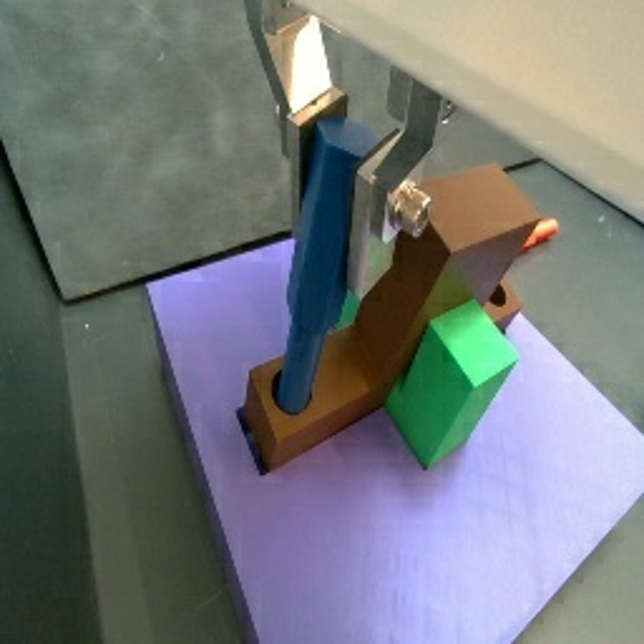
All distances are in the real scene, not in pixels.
how far is it the point at 499,106 to the point at 572,220
Round it. approximately 0.52 meters
Compute the norm of the vector from the point at 444,328 to the point at 157,333. Round it. approximately 0.18 meters
Along the viewing direction, how far away is the point at 572,220? Round it. approximately 0.49 meters
What depth would a depth sensor at the camera report for the point at 18,456? Round it. approximately 0.19 meters
Quick one: depth of the point at 157,333? Round it. approximately 0.26 meters
what depth is the point at 31,159 at
Round it. approximately 0.30 meters
